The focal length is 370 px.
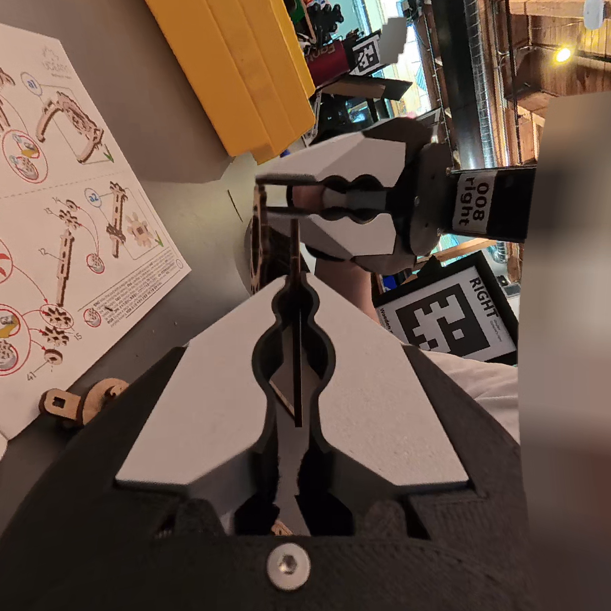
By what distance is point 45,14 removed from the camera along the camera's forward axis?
199 millimetres

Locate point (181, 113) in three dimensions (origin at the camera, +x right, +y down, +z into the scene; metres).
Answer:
(-0.109, -0.169, 0.325)

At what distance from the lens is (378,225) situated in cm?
21.4

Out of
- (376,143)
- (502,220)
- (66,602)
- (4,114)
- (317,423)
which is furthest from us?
(502,220)

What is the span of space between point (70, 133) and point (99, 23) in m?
0.12

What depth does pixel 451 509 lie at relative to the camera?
0.197ft

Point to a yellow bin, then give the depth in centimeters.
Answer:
[217,13], 32.2 centimeters

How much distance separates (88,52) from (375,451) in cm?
28.0

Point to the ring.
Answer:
(257, 251)

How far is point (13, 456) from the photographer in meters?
0.12

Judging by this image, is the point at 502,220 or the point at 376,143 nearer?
the point at 376,143

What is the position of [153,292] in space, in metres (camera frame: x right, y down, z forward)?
(-0.085, -0.007, 0.208)

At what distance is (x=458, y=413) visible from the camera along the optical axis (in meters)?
0.08

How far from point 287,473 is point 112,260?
0.681ft

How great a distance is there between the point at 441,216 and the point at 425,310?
0.61 meters

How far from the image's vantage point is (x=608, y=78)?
12.950ft

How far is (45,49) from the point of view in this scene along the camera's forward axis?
0.19 meters

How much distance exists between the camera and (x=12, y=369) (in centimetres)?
12.3
